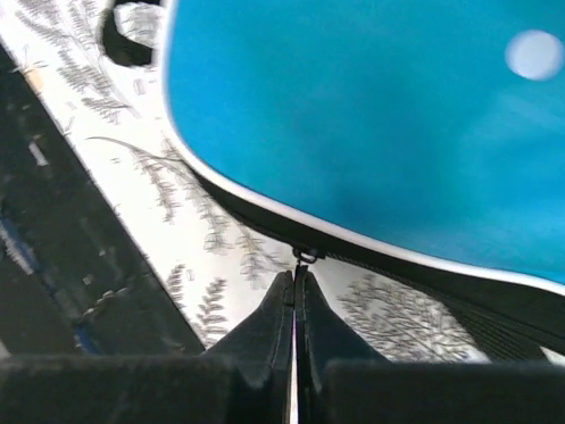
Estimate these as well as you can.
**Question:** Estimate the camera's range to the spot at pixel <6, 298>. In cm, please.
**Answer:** ~24.2 cm

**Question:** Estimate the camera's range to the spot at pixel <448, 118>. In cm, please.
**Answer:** ~11.6 cm

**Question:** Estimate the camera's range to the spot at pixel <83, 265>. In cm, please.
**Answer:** ~21.7 cm

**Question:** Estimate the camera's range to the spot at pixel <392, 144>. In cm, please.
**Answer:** ~12.1 cm

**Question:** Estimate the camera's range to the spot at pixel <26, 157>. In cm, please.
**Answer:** ~21.4 cm

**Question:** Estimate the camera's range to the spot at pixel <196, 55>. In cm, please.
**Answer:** ~12.5 cm

